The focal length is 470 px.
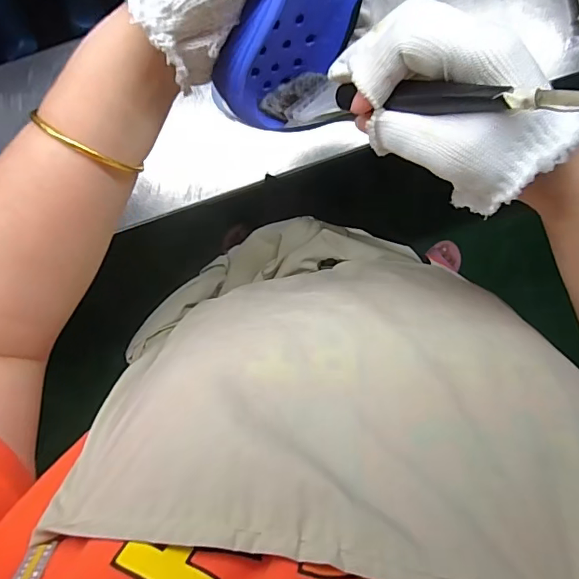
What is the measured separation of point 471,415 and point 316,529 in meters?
0.081

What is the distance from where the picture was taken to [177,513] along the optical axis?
0.180 metres

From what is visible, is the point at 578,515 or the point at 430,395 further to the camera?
the point at 430,395

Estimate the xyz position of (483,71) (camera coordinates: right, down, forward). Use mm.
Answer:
(89, -100, 200)

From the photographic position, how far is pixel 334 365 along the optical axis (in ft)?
0.767

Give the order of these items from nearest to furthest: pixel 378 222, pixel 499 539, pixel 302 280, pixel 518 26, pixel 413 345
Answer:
pixel 499 539
pixel 413 345
pixel 302 280
pixel 518 26
pixel 378 222

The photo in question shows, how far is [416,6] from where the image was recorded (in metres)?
0.223

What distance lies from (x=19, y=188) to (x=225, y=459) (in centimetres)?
17.2

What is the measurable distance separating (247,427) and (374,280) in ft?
0.478

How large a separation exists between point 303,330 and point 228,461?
0.275 feet

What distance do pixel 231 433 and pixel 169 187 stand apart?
468 mm

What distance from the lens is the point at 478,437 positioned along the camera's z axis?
0.649ft

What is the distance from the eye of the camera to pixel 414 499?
182mm

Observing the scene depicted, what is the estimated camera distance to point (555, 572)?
161 mm

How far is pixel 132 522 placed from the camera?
0.592 feet

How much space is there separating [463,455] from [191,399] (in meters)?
0.115

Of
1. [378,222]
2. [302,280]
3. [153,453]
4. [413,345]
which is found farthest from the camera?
[378,222]

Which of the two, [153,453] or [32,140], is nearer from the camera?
[153,453]

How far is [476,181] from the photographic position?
0.709 ft

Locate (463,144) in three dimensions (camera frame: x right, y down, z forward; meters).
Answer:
(0.082, -0.068, 0.210)

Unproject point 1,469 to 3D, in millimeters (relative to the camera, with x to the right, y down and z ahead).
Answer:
(-123, 76, 230)

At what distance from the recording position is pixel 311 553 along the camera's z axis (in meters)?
0.167

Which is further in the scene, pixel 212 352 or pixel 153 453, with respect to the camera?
pixel 212 352
